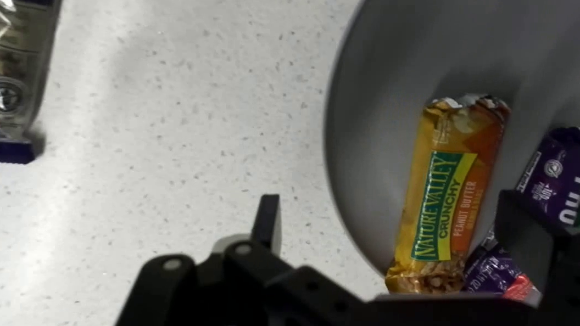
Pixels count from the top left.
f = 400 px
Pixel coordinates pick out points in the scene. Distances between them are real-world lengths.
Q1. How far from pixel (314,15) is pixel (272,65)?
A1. About 0.034 meters.

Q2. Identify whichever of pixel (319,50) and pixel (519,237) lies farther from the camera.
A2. Pixel (319,50).

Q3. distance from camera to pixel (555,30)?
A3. About 0.208 meters.

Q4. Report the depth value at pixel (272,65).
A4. About 0.215 meters.

